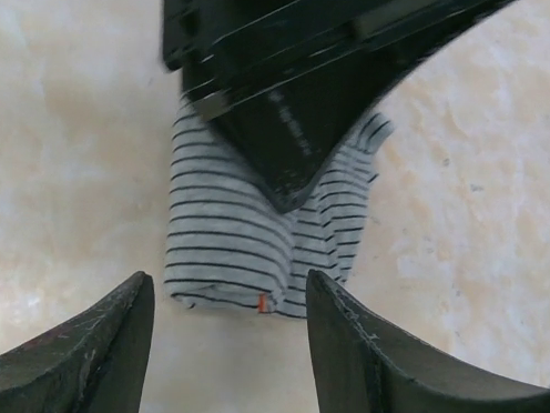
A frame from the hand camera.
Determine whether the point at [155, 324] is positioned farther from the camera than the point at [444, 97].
No.
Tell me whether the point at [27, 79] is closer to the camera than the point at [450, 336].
Yes.
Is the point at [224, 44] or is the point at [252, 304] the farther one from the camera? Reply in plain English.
The point at [252, 304] is the more distant one.
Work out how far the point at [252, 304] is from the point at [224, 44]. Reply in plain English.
Close to 10.8 centimeters.
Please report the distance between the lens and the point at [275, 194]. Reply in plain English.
Roughly 19.5 centimeters from the viewpoint.
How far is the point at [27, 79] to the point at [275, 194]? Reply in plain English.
About 11.7 centimeters apart.
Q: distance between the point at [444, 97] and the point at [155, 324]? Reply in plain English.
Around 22.4 centimeters, point to point.
